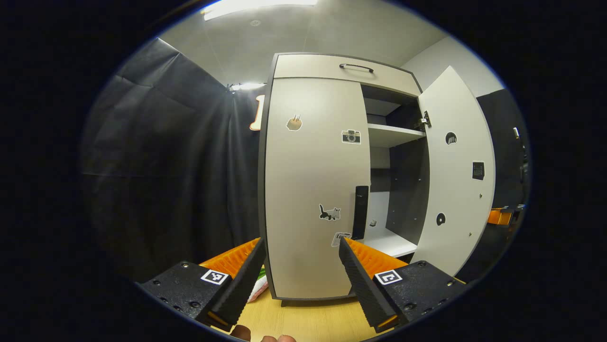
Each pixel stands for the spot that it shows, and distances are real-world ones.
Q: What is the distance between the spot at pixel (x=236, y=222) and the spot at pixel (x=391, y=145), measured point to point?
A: About 1.027 metres
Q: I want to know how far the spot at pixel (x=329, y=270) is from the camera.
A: About 0.334 metres
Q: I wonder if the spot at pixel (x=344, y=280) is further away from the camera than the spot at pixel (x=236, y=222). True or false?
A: False
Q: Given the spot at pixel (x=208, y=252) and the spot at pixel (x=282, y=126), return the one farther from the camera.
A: The spot at pixel (x=208, y=252)
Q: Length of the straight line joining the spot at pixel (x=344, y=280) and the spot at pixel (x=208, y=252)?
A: About 0.711 metres
